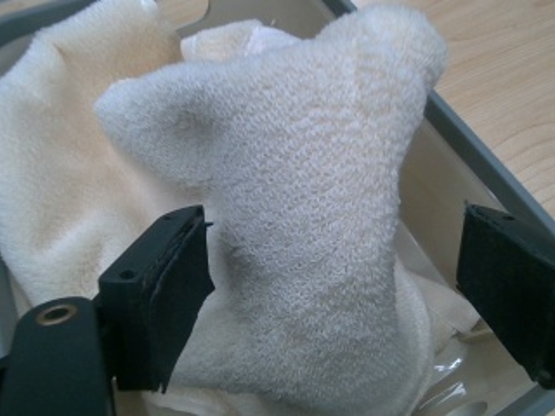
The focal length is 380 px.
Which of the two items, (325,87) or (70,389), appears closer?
(70,389)

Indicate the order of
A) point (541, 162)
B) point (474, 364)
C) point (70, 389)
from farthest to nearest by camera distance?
1. point (541, 162)
2. point (474, 364)
3. point (70, 389)

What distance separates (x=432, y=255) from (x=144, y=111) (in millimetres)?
169

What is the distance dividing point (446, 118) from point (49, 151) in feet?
0.580

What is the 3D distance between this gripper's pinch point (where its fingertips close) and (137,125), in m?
0.081

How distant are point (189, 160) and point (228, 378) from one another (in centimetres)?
7.3

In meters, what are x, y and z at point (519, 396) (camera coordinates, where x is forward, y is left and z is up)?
(0.127, -0.085, -0.066)

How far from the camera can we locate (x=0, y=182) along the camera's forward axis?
15.1cm

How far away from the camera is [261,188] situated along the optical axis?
0.095 metres

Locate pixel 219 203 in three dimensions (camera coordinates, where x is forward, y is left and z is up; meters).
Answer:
(0.093, 0.014, 0.001)

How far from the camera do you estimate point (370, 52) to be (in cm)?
9.5

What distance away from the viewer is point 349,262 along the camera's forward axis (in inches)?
3.53

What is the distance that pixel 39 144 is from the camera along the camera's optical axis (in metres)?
0.168

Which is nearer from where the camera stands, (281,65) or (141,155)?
(281,65)

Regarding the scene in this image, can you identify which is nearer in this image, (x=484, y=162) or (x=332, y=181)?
(x=332, y=181)

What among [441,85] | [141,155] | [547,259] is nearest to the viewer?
[547,259]

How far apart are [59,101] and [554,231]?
22.3 cm

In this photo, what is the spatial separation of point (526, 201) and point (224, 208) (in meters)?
0.118

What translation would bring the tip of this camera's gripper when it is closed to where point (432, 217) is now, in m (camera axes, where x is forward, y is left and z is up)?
(0.086, -0.069, 0.002)

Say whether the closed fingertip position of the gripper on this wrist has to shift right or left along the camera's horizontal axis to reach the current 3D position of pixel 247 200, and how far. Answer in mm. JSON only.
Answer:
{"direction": "left", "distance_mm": 23}

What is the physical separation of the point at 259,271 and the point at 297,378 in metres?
0.030

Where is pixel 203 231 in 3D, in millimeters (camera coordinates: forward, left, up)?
(93, 18, -6)

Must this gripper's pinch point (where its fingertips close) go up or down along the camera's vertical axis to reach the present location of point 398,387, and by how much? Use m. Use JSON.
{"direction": "down", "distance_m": 0.048}

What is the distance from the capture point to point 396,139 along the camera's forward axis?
95 millimetres

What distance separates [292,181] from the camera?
0.300 ft

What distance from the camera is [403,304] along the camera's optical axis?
0.492 ft

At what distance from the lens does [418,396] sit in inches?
5.24
